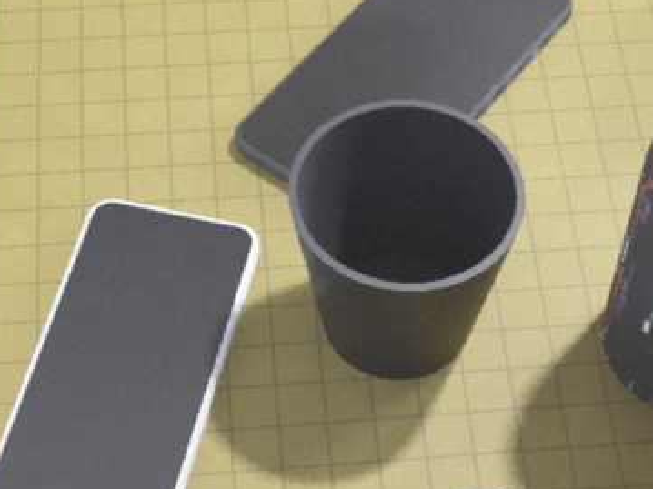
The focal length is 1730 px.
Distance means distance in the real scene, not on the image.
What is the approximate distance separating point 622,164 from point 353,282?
0.580ft

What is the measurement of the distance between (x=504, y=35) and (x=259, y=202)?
0.435 feet

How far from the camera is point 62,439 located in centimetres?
62.8

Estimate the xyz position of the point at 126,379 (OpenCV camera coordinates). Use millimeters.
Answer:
(-74, 50, 643)

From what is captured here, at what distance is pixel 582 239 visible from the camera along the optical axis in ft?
2.267

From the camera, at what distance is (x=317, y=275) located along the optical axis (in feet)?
1.985

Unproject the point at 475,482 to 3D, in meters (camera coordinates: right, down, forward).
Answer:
(0.054, 0.087, 0.628)

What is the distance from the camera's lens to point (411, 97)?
0.721 metres

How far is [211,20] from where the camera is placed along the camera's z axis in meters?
0.755

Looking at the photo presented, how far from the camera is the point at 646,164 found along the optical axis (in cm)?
57.9

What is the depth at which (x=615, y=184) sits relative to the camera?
0.707 meters

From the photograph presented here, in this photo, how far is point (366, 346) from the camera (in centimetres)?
62.9

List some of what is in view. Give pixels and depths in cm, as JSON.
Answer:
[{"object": "phone", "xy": [122, 379], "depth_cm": 64.3}]
